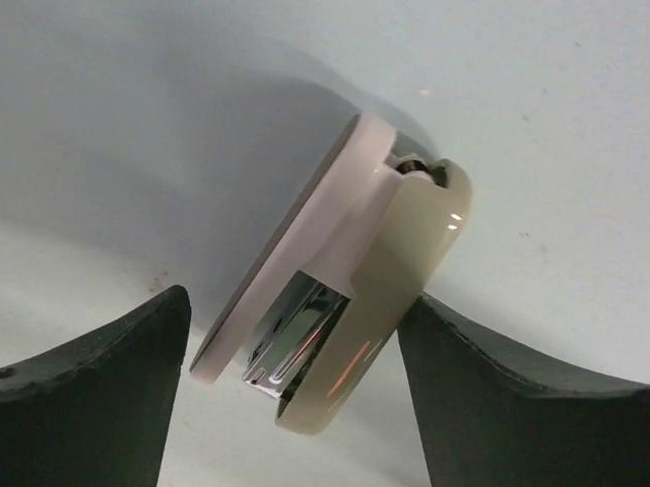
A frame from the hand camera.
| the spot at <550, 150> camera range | 5.1 in |
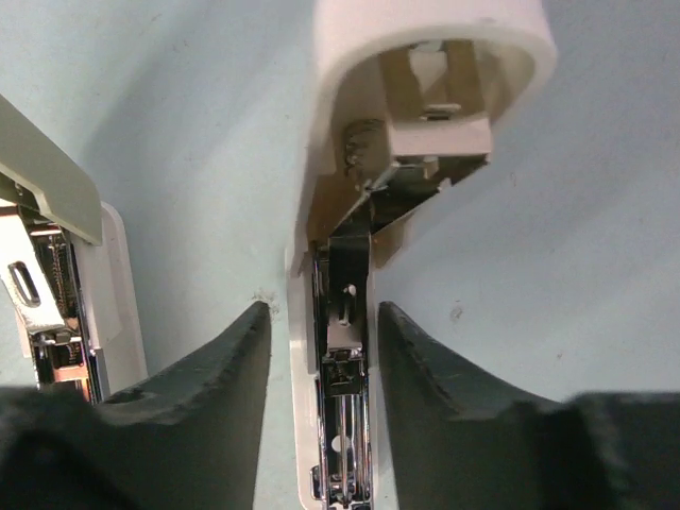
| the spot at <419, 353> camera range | 3.8 in |
